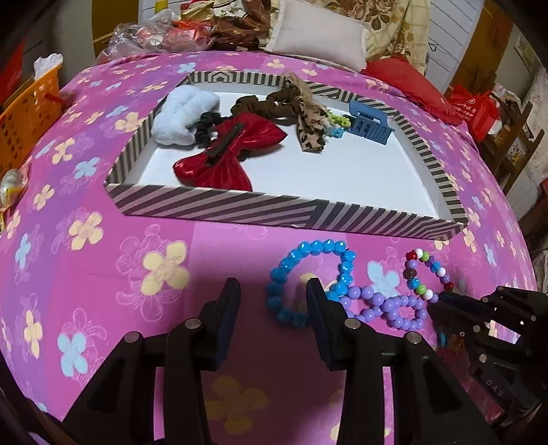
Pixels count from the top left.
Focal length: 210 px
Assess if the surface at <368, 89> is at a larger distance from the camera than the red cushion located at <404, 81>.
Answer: No
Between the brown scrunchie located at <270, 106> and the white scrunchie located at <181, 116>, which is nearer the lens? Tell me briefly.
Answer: It's the white scrunchie.
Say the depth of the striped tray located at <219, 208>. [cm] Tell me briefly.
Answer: The camera is 13.1 cm from the striped tray located at <219, 208>.
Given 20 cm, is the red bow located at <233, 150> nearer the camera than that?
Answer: Yes
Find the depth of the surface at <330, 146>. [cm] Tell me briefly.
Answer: 21.7 cm, roughly.
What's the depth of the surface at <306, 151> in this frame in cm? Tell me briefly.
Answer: The depth is 20.3 cm.
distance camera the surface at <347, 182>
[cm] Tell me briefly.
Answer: I'd estimate 19.2 cm.
